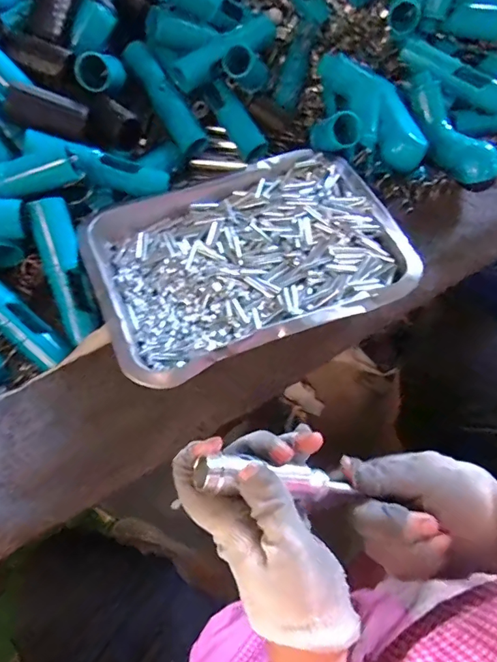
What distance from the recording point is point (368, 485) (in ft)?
0.979

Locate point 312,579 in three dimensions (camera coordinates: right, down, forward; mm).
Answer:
(31, 123, 223)

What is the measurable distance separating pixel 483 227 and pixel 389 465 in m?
0.268

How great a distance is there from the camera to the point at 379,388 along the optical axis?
0.971 metres

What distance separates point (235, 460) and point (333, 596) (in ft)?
0.276

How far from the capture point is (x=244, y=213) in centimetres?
41.0

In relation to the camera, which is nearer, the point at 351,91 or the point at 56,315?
the point at 56,315

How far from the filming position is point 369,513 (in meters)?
0.290

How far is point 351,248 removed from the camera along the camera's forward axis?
386 millimetres

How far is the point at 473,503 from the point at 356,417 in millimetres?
707

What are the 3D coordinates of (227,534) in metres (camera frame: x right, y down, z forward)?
(-0.011, 0.111, 0.246)

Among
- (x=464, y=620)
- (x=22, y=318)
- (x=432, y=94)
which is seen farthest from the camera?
(x=432, y=94)

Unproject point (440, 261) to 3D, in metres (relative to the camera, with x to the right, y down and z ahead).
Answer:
(0.181, -0.066, 0.426)

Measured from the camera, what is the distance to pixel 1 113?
0.387 meters

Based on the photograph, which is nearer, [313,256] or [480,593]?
[480,593]

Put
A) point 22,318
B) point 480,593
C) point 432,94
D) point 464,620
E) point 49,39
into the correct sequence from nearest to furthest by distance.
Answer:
point 464,620, point 480,593, point 22,318, point 49,39, point 432,94

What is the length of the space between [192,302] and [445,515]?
0.779 feet

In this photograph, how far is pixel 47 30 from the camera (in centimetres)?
41.2

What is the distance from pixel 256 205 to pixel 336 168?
0.283ft

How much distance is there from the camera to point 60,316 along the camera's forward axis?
0.377 metres

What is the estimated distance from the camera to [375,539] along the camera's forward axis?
0.951 ft

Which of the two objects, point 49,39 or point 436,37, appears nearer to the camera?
point 49,39

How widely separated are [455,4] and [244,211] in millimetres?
336
